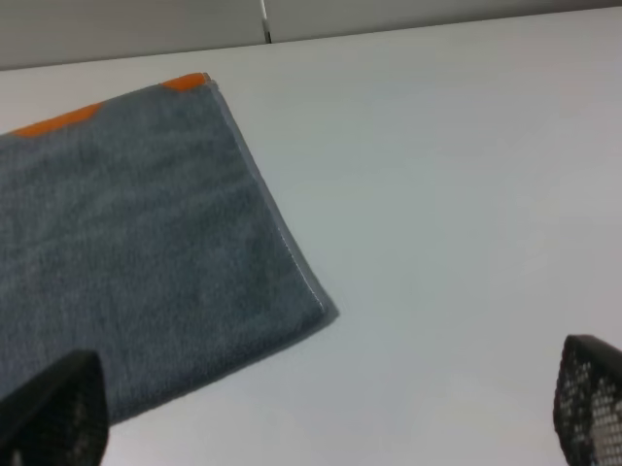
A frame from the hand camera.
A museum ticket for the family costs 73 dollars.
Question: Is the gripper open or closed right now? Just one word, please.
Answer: Open

Question: the spot at pixel (290, 293) further than 30cm from cam
Write 1 for yes and 0 for no.
Answer: 1

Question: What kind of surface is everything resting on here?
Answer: It's a plain, smooth white surface, like a tabletop.

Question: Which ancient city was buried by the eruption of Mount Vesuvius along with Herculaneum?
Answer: Pompeii

Question: How much is the distance from the spot at pixel (290, 293) to the towel at (127, 244), in centimetres?
Answer: 14.7cm.

Question: Nearer to camera: the spot at pixel (168, 43), or the spot at pixel (509, 286)?
Answer: The spot at pixel (509, 286).

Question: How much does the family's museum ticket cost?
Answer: The family's museum ticket costs 73 dollars.

Question: which one is more distant the spot at pixel (74, 62) or the towel at (127, 244)
Answer: The spot at pixel (74, 62).

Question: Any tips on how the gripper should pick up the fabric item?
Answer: Pinch it at an edge or corner.

